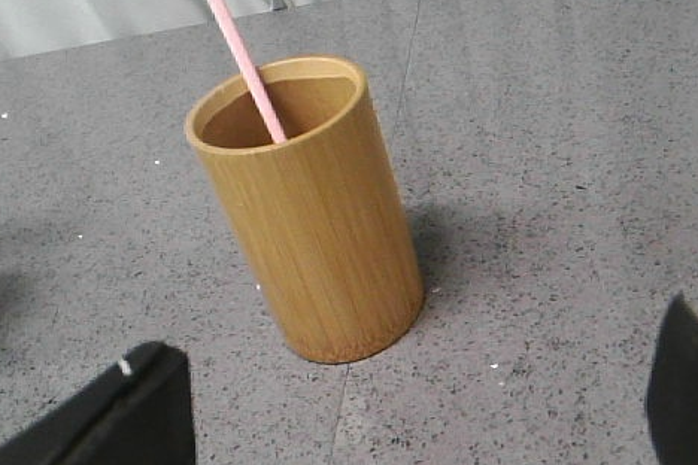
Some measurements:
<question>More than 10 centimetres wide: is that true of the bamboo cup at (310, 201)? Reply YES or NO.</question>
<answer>NO</answer>
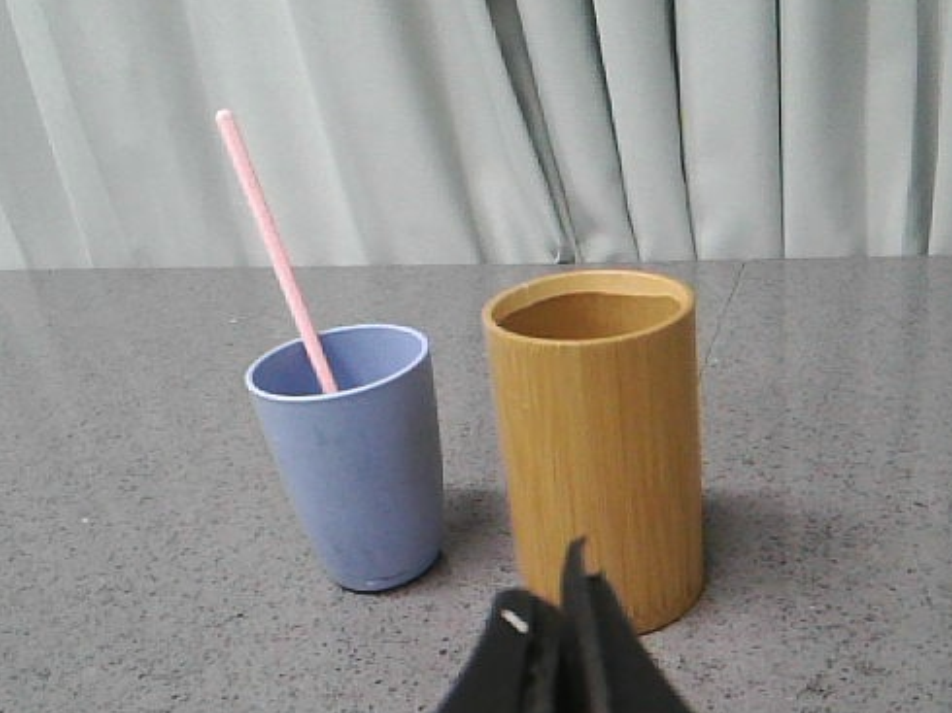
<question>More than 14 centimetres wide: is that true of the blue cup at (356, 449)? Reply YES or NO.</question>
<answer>NO</answer>
